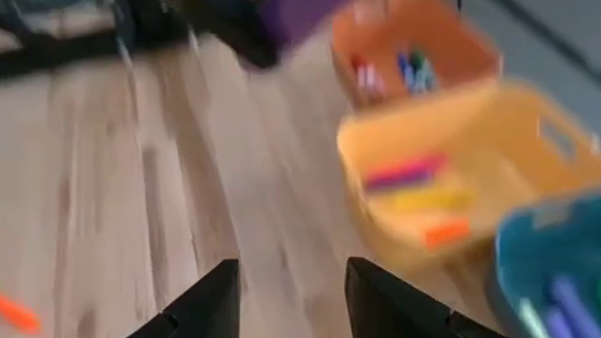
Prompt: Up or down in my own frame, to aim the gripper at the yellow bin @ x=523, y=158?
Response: It's down in the gripper's frame.

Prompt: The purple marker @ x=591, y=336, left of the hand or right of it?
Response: That's right.

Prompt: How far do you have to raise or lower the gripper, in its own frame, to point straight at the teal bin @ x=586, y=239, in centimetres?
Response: It's 10.0 cm down in the gripper's frame.

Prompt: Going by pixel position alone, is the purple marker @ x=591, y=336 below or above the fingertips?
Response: In the 2D image, the purple marker @ x=591, y=336 is below the fingertips.

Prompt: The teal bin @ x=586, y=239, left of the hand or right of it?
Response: That's right.

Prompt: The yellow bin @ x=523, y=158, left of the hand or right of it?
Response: That's right.

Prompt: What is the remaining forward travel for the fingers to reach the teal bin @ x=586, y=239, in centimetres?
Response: 23.0 cm.

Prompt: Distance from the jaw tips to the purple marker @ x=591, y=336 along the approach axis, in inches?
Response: I'd say 6.5 in.

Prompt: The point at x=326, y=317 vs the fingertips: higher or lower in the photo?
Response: The point at x=326, y=317 is lower in the photo.

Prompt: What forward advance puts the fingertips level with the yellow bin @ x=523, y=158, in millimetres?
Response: 314 mm from the fingertips.

